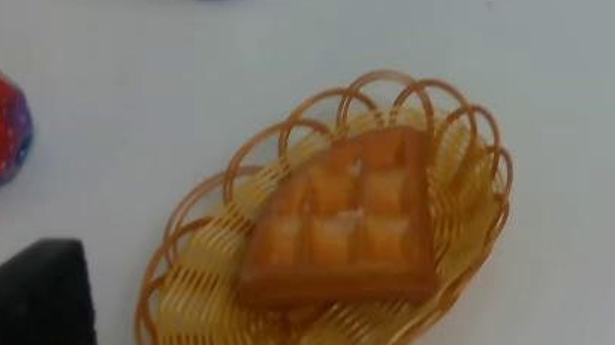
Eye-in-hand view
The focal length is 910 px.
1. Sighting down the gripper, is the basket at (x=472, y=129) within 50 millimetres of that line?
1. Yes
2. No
2.
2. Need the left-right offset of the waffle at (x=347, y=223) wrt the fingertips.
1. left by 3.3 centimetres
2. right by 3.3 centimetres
1.
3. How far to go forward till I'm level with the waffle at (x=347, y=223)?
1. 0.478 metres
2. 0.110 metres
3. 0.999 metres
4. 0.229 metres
4.
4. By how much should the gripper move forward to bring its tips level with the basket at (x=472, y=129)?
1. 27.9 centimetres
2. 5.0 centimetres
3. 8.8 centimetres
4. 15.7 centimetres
1.
